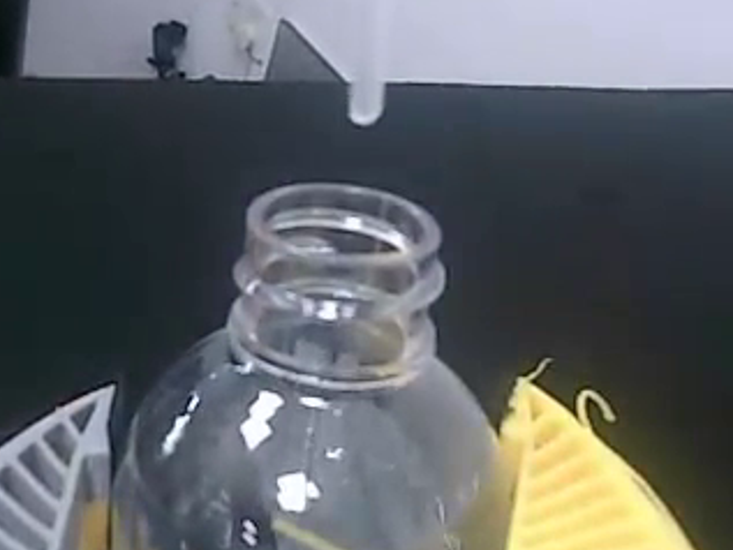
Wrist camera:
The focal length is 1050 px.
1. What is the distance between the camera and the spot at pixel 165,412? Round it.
5 in
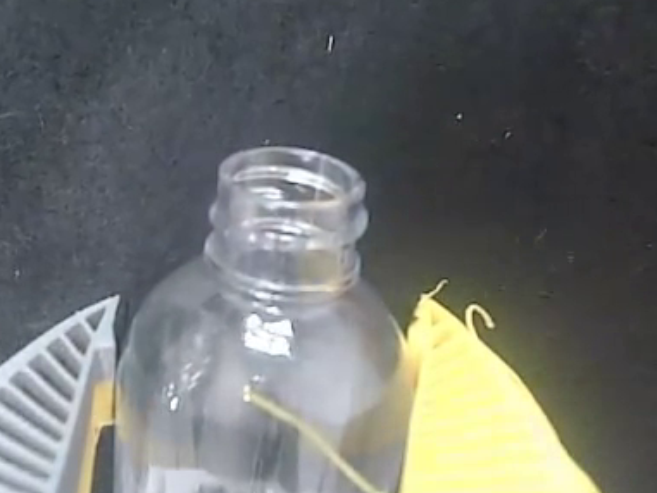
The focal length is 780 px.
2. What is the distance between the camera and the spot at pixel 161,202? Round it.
7 in
